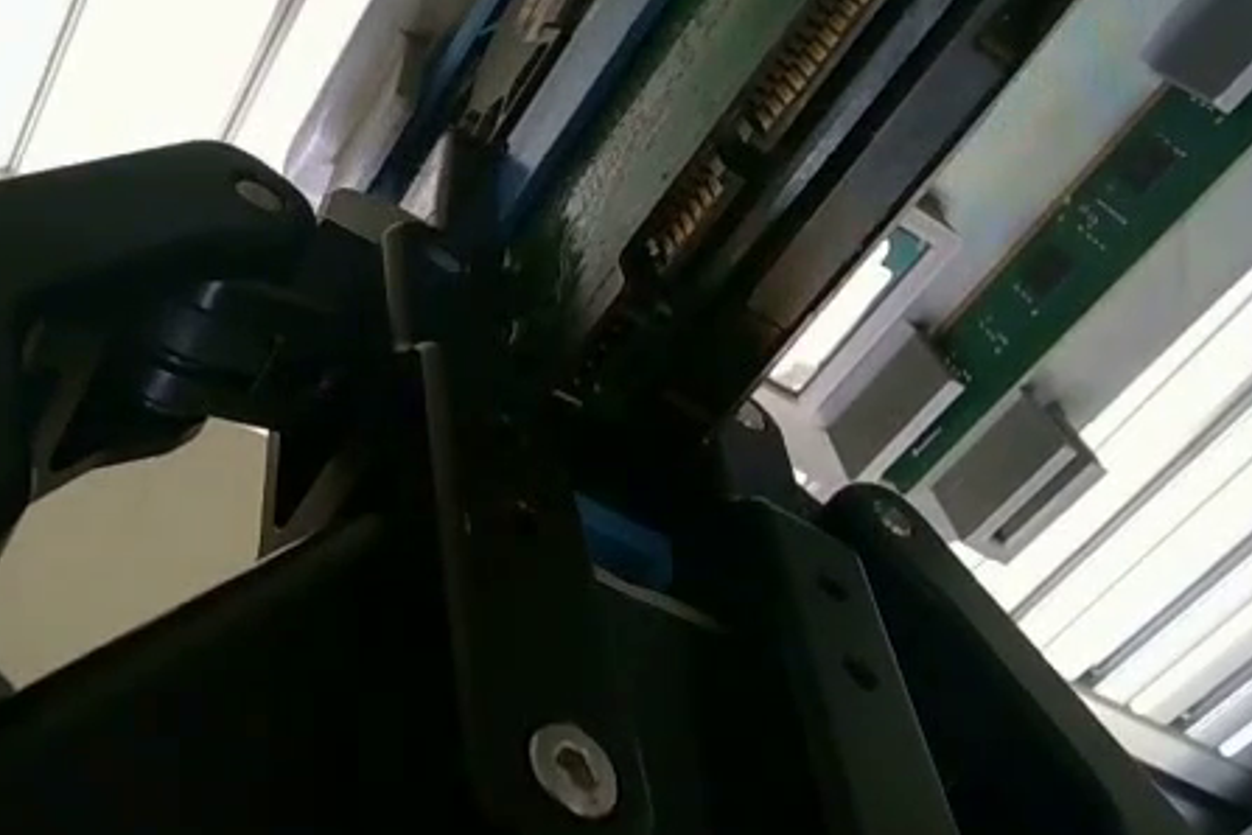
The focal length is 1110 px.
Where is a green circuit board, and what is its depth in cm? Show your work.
Pixel: (1180, 147)
Opposite edges: (1077, 184), (1145, 251)
Apparent span = sqrt((1145 - 1077)^2 + (251 - 184)^2) = 95 px
Real span ≈ 2.0 cm
Distance = focal length * real span / apparent span = 1110 * 2.0 / 95 = 23.4 cm
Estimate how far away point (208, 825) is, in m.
0.062
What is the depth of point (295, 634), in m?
0.077
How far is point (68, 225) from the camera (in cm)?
9.4
